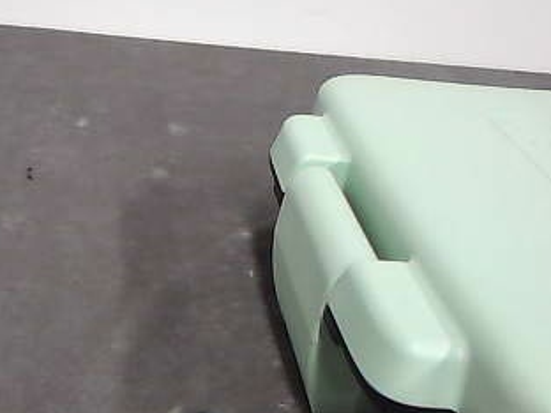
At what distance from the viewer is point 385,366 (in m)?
0.236

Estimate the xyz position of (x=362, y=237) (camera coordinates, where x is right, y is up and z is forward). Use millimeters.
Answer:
(31, -11, 296)

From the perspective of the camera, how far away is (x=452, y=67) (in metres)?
0.761

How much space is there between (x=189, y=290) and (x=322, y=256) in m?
0.102

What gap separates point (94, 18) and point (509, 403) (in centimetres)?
56.2

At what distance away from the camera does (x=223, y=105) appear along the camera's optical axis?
58.9 cm

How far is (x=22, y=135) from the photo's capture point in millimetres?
491

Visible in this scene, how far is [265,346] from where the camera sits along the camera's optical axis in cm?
34.5

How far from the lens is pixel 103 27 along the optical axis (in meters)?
0.694

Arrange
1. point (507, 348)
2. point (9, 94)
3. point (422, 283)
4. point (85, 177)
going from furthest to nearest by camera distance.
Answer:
1. point (9, 94)
2. point (85, 177)
3. point (422, 283)
4. point (507, 348)

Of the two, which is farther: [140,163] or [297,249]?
[140,163]

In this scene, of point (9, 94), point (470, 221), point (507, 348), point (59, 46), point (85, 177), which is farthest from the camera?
point (59, 46)

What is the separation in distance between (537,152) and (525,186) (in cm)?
4.1

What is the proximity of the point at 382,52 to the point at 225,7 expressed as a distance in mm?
152

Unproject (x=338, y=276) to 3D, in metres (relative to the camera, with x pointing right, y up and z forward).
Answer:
(0.021, -0.024, 0.275)

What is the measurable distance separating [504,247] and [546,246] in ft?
0.052

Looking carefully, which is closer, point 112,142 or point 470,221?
point 470,221

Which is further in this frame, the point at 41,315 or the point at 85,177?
the point at 85,177

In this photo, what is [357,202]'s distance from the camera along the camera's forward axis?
1.062 feet

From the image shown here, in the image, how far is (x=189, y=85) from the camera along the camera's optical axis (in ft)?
2.020

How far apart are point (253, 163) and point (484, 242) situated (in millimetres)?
252

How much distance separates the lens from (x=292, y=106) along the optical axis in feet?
1.990

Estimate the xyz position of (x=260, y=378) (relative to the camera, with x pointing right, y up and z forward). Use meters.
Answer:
(-0.006, -0.070, 0.326)
